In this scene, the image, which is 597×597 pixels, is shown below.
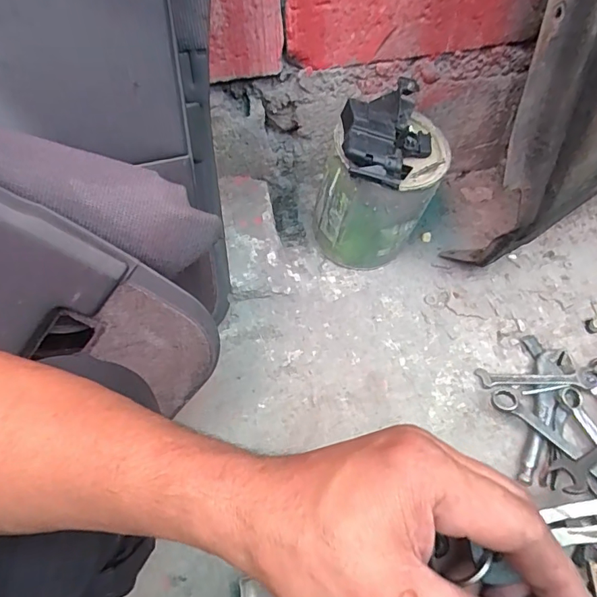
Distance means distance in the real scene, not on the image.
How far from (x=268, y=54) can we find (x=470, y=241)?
46.2 cm

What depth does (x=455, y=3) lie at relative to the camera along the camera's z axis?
0.702m

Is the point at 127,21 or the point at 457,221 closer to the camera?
the point at 127,21

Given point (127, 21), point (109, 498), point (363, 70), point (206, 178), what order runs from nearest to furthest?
1. point (109, 498)
2. point (127, 21)
3. point (206, 178)
4. point (363, 70)

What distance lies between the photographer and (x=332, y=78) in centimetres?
73.9

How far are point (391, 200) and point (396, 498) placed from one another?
1.731 ft

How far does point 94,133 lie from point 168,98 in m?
0.093

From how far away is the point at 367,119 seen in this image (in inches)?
24.81

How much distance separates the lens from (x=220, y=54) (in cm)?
67.5

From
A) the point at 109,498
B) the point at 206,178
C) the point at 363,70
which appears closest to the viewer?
the point at 109,498

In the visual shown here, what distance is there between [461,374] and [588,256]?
0.364 metres

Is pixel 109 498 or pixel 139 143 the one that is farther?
pixel 139 143

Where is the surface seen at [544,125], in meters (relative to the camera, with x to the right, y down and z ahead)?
(0.312, -0.220, 0.606)

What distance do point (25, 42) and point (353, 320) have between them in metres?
0.546

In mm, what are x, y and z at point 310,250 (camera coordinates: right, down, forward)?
(20, -82, 802)

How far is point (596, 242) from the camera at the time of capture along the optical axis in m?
0.883

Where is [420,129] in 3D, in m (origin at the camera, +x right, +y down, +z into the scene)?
(0.171, -0.237, 0.663)

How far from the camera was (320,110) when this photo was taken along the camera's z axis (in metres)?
0.765

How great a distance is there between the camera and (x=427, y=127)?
0.685 m

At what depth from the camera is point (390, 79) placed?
760mm

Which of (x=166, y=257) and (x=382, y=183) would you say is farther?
(x=382, y=183)

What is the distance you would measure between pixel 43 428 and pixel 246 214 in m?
0.585

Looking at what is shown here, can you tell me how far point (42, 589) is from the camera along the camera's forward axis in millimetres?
294
